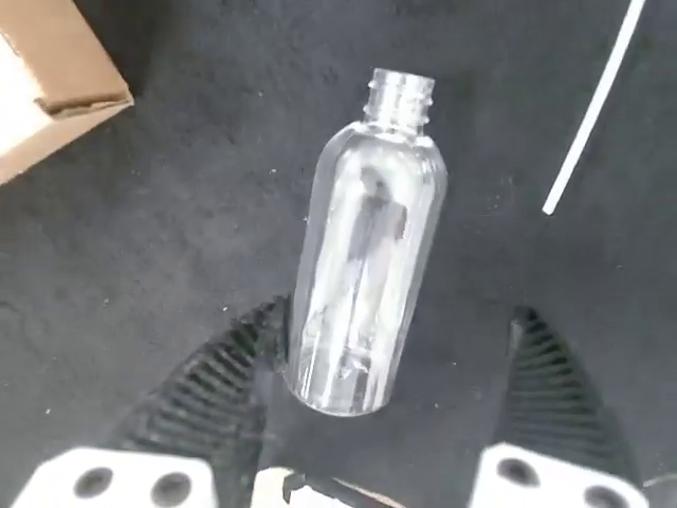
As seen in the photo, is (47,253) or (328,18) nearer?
(328,18)

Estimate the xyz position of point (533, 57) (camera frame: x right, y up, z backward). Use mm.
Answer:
(64, 61, -155)

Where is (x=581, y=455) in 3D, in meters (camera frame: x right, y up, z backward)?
(0.042, -0.035, -0.082)

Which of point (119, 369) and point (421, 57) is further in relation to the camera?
point (119, 369)

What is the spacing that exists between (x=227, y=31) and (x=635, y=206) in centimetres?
15.3

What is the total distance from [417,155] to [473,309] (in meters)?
0.09

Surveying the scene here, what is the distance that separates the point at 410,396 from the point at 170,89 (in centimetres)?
15.5

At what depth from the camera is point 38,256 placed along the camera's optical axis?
191mm

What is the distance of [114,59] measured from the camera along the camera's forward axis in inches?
6.33

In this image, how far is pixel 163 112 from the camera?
16.7cm

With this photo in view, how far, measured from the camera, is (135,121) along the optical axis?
16.9 centimetres

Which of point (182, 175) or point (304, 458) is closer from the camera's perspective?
point (182, 175)

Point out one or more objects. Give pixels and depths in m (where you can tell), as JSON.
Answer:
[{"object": "cardboard box", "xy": [53, 74], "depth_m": 0.123}, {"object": "clear bottle", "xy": [365, 266]}, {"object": "thin white tube", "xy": [592, 106], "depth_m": 0.159}]

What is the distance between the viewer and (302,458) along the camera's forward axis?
0.23m

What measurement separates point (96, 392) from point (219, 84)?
5.84 inches

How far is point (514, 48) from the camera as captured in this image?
0.504 ft

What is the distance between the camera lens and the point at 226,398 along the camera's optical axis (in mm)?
96

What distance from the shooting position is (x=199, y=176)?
0.575ft
